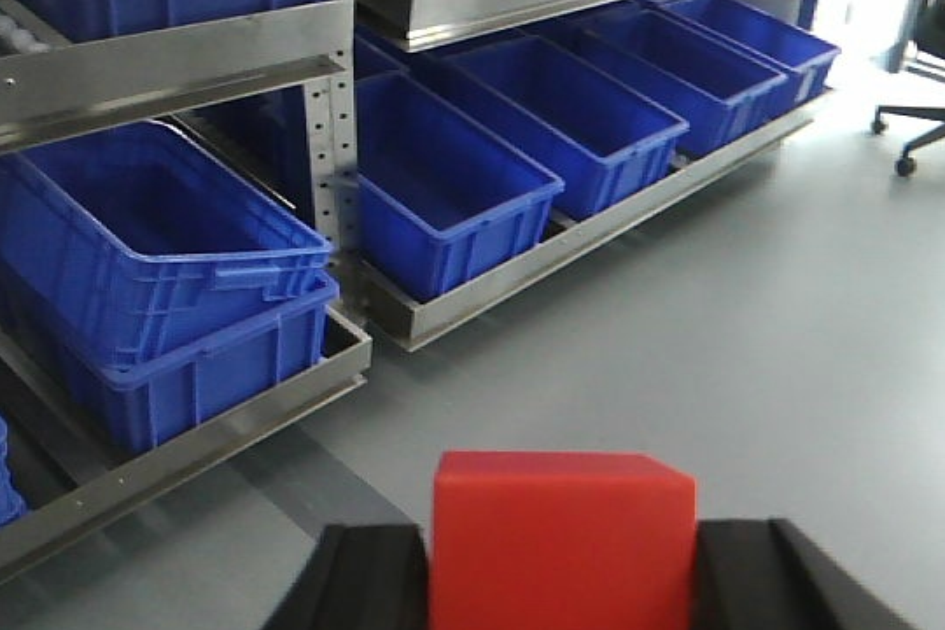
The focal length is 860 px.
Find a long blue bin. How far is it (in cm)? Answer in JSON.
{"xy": [454, 203], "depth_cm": 179.1}
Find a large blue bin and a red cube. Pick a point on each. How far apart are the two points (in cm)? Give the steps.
Large blue bin: at (683, 55), depth ~ 242.6 cm
Red cube: at (562, 550), depth ~ 10.4 cm
Gap across the image ~ 91.4 cm
Depth gap = 242.6 - 10.4 = 232.2 cm
Straight-line distance = sqrt(gap across the image**2 + depth gap**2) = sqrt(91.4**2 + 232.2**2) = 249.5 cm
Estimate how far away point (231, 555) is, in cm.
133.1
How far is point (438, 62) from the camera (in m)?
1.896
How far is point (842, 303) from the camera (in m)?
2.117
